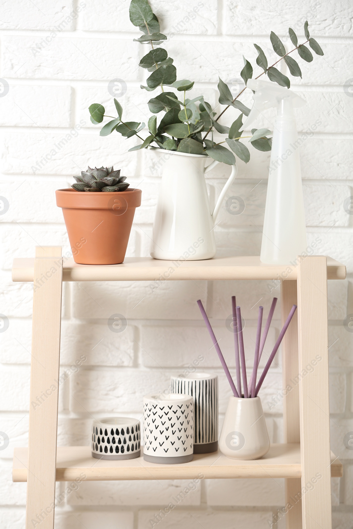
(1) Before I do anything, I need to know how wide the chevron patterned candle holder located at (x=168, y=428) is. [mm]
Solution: 71 millimetres
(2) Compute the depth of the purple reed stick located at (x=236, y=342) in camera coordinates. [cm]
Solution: The camera is 114.6 centimetres from the purple reed stick located at (x=236, y=342).
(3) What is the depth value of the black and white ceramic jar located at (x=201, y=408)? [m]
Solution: I'd estimate 1.140 metres.
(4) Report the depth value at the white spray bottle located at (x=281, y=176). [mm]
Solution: Approximately 1129 millimetres.
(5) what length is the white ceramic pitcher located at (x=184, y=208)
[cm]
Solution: 15.7 centimetres, roughly.
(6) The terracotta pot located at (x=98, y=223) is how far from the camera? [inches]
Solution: Somewhere near 42.7 inches.
